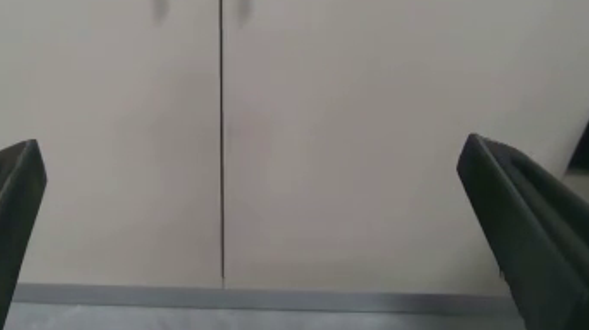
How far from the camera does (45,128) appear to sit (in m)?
0.60

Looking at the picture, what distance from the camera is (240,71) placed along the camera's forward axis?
0.59 m

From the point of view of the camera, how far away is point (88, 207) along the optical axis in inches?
26.71

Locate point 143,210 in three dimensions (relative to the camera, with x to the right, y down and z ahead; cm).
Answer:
(-19.1, 5.8, 69.0)

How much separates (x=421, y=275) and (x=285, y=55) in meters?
0.39

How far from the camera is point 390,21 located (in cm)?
56.9

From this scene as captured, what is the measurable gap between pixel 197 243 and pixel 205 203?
2.77 inches

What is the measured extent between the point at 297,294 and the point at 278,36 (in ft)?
1.44

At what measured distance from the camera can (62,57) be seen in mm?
558

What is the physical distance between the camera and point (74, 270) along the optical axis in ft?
2.44

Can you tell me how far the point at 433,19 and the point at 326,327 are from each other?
1.644 ft

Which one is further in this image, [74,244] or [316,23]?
[74,244]

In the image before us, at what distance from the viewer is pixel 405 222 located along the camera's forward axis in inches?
28.93

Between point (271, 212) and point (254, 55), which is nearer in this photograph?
point (254, 55)

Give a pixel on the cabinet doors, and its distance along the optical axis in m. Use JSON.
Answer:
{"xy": [355, 69], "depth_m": 0.598}

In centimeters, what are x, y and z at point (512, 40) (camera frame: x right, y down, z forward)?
(21.1, -12.2, 59.3)

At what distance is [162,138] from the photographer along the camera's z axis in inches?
24.76

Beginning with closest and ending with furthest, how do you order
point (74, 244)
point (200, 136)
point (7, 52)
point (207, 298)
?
1. point (7, 52)
2. point (200, 136)
3. point (74, 244)
4. point (207, 298)
